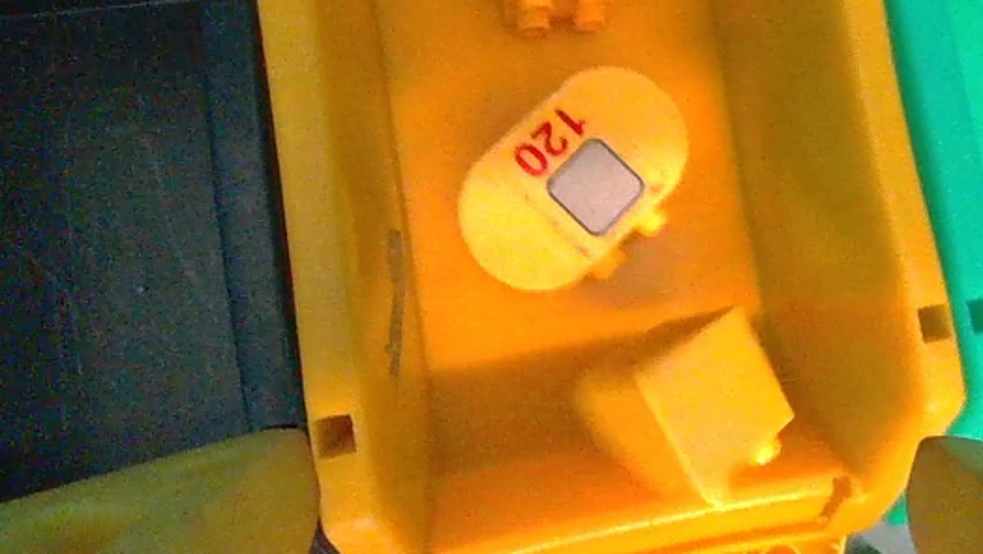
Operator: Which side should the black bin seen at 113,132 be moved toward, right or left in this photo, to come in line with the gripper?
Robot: Right.
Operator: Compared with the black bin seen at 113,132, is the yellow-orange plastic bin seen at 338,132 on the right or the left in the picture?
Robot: Right.
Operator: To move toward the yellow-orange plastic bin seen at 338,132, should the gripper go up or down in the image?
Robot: Up.
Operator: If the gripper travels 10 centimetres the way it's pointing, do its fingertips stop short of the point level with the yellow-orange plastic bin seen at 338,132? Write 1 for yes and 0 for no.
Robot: 0
